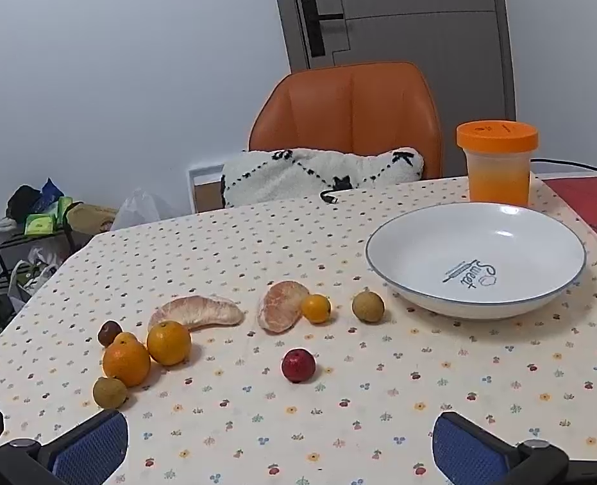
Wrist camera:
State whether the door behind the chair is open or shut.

Shut

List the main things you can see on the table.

There are several small round fruits, two peeled citrus segments, a white dish with a blue rim and a clear container with an orange lid on a patterned tablecloth.

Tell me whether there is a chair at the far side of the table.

Yes, there is an orange-brown chair at the far side of the table.

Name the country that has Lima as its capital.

Lima is the capital of Peru.

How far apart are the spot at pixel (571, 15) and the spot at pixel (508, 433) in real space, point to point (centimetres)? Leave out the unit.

136.5

